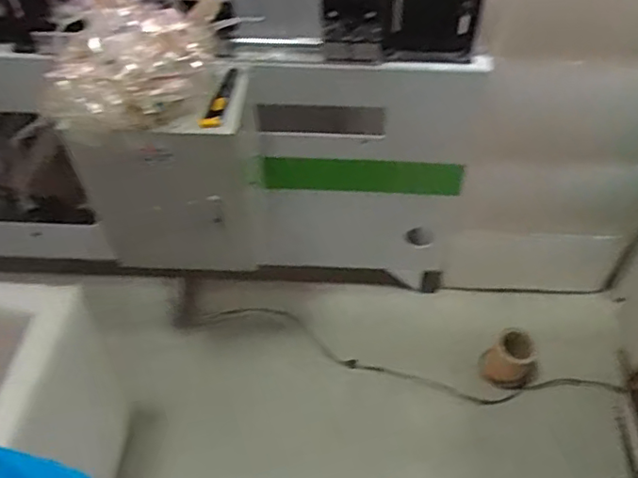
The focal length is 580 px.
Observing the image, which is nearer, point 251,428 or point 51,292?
point 51,292

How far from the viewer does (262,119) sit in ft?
3.973

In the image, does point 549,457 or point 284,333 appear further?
point 284,333

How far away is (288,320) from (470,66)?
0.809 metres

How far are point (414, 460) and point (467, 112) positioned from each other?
778 mm

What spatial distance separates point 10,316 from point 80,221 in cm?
58.6

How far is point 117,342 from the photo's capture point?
1498 mm

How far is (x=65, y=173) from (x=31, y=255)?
350 mm

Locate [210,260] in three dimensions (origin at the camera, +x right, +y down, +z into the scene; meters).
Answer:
(-0.236, 0.046, 1.283)

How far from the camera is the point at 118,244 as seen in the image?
1.319m

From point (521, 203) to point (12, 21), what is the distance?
3.750 ft

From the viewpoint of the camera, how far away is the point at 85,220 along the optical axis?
1517 millimetres

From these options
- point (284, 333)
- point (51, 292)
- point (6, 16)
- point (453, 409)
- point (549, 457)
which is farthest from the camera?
point (284, 333)

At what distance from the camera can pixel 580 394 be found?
135.2 cm

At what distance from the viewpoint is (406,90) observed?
113.4cm

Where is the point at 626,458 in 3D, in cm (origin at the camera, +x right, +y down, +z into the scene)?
(64.3, 46.0, 119.2)

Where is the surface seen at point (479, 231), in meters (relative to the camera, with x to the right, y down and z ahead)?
(0.407, -0.018, 1.461)

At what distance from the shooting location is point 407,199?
1369mm

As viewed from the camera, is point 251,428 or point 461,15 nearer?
point 461,15

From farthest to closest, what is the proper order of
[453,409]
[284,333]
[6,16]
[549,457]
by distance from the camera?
[284,333] > [453,409] > [549,457] > [6,16]

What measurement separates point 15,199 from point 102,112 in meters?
0.783

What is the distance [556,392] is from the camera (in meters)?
1.386

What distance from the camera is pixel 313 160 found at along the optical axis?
1303mm
